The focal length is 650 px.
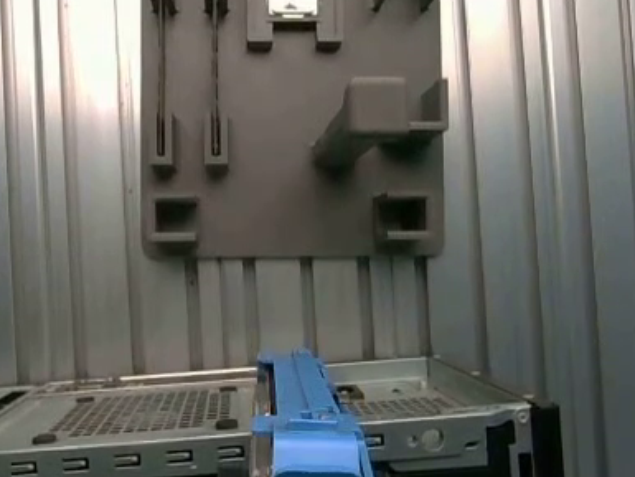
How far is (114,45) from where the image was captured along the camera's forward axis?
44.4 centimetres

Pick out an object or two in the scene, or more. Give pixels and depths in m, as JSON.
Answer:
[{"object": "grey fixture plate", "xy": [291, 93], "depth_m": 0.448}]

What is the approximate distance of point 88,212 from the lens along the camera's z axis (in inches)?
17.18

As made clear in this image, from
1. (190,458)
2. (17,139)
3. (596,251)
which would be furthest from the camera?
(596,251)

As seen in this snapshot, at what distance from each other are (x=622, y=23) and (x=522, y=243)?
17.4cm

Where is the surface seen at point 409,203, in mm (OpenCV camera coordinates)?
(59, -22, 432)

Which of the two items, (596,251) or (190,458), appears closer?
(190,458)

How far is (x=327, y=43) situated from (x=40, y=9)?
0.661 ft

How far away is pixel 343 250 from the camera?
450mm

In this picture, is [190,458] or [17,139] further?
[17,139]

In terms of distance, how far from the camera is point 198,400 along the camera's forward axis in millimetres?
348

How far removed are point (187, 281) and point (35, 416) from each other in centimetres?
14.3

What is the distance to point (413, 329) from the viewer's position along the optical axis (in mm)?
458

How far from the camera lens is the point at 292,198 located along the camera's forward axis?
446 mm

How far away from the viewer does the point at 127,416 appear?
12.44 inches

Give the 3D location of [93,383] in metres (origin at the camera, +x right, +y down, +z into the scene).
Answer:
(-0.143, 0.093, 0.403)

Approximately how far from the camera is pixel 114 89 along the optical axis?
44.3 centimetres

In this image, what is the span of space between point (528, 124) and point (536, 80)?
0.032 metres
